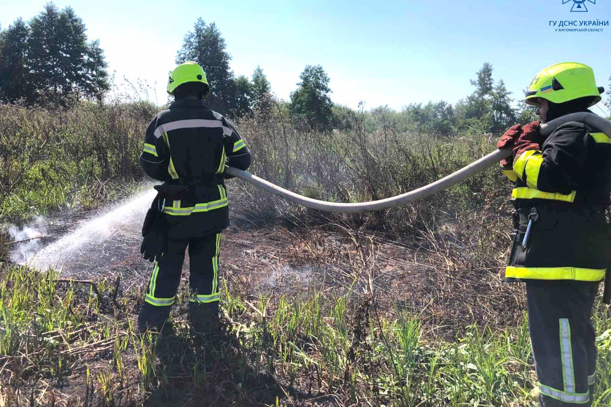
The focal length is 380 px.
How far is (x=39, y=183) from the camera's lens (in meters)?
5.82

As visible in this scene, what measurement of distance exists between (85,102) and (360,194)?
259 inches

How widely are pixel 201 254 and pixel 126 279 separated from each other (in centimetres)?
117

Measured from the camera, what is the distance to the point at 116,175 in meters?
6.48

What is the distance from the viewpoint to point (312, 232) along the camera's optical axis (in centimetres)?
471

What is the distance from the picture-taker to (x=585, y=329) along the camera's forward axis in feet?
5.77

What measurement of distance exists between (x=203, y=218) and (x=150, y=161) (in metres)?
0.54

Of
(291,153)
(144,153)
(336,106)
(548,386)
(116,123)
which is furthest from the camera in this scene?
(336,106)

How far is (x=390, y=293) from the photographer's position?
3.21m

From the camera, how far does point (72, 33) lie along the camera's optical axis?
123 feet

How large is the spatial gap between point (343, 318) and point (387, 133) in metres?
3.47

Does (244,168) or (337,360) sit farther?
(244,168)

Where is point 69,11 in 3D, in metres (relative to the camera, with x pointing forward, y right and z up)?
(38.34, -23.92, 19.47)

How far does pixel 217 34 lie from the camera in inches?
1416

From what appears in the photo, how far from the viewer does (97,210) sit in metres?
5.48

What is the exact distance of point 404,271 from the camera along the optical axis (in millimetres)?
3645

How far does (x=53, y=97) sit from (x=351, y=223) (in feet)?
29.3

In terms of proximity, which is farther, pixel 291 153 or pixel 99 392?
pixel 291 153

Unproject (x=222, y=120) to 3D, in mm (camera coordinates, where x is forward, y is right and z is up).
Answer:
(2867, -627, 631)

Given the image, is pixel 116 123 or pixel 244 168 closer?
pixel 244 168

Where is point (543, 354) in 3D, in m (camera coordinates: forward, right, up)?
(1.77, 1.11, -0.71)

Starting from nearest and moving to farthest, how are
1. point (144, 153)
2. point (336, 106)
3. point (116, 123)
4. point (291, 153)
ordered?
1. point (144, 153)
2. point (291, 153)
3. point (116, 123)
4. point (336, 106)

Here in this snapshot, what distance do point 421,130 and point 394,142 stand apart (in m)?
1.94
